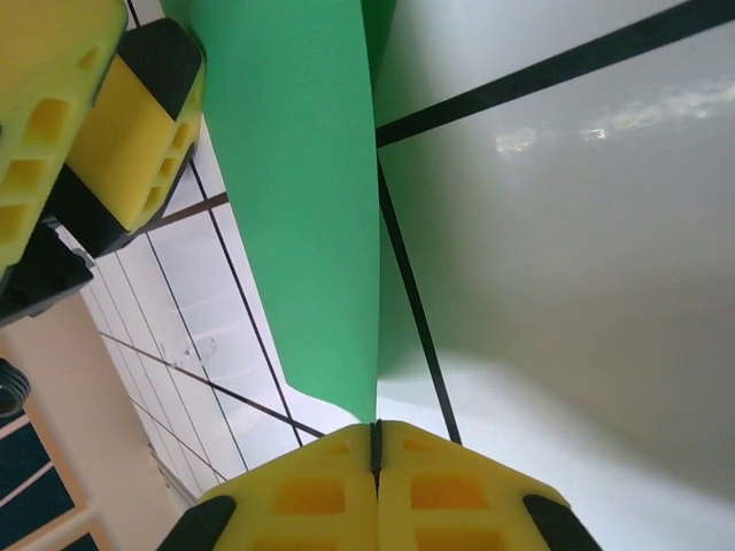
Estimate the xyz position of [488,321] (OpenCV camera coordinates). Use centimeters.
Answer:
(2.6, 0.9, 9.5)

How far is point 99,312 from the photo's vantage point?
52.1 centimetres

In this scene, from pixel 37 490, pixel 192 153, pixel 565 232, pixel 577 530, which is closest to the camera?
pixel 577 530

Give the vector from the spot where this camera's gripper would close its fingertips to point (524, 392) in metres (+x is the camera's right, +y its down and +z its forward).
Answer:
(0.031, -0.011, 0.003)

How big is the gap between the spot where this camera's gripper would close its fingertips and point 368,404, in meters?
0.041

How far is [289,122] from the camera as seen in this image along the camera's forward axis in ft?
0.366

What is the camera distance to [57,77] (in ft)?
0.259

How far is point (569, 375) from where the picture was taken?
86 millimetres

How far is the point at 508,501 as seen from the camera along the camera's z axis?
0.061 m

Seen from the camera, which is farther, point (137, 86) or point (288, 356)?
point (288, 356)

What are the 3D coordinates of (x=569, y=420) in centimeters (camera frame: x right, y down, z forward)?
(4.0, 2.8, 9.0)

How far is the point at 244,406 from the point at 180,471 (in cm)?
36.1

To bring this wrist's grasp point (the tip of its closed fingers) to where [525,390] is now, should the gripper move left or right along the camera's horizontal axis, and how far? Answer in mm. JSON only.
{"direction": "right", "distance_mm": 31}

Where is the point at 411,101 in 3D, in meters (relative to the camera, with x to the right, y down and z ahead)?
(0.009, -0.035, 0.088)

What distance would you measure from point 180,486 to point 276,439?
1.444ft

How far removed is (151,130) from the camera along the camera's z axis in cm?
13.7

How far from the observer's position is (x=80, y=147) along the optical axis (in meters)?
0.139

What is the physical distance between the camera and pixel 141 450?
0.659 metres

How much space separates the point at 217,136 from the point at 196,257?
0.081m

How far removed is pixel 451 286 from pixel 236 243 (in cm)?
10.1

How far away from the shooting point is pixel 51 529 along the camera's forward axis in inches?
23.71

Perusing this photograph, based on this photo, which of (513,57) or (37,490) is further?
(37,490)

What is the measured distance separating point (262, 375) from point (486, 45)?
171 mm

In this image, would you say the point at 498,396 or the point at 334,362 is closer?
the point at 498,396

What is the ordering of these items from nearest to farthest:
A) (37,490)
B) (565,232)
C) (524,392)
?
(565,232), (524,392), (37,490)

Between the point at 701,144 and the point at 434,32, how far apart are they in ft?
0.150

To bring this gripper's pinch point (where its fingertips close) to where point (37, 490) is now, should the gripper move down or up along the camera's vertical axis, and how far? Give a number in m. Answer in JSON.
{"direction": "down", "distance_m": 0.242}
